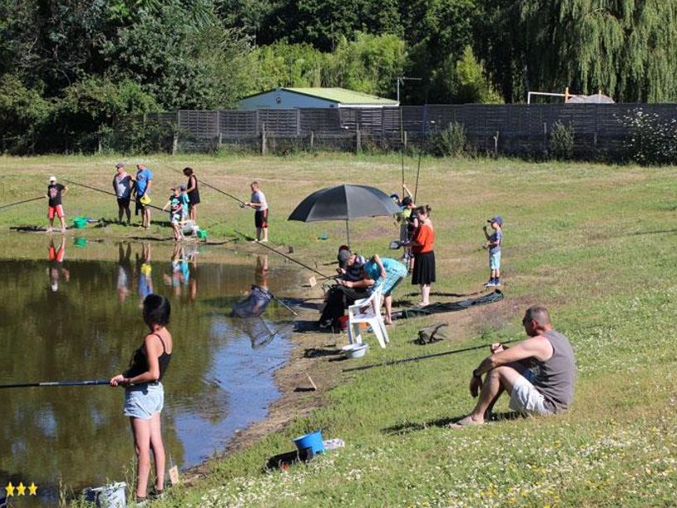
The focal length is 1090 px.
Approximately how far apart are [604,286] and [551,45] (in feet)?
104

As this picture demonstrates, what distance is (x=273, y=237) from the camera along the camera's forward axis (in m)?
29.5

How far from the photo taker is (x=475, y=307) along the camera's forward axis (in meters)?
18.3

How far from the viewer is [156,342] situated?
9730mm

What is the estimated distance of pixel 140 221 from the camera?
3283cm

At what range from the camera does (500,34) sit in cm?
5608

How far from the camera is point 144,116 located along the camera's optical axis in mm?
50920

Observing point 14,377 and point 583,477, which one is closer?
point 583,477

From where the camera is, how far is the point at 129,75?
5219 cm

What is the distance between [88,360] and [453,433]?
8.01 m

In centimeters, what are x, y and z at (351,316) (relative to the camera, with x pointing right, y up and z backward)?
(20, -93, -1626)

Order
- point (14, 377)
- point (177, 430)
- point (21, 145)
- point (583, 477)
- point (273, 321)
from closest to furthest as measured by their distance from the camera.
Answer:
point (583, 477)
point (177, 430)
point (14, 377)
point (273, 321)
point (21, 145)

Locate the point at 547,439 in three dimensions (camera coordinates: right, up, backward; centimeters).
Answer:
(176, -156, -913)

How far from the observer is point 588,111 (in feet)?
131

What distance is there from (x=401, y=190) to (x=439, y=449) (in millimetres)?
27554

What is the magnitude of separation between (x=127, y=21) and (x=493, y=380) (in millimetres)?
45050

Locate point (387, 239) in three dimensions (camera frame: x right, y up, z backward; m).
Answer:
(1.27, 0.38, -28.39)

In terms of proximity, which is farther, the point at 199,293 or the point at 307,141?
the point at 307,141

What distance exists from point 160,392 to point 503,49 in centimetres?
5173

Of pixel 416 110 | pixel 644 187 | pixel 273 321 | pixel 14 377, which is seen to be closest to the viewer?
pixel 14 377

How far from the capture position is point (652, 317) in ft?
47.3

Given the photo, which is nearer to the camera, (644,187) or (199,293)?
(199,293)

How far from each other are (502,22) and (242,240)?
94.4ft
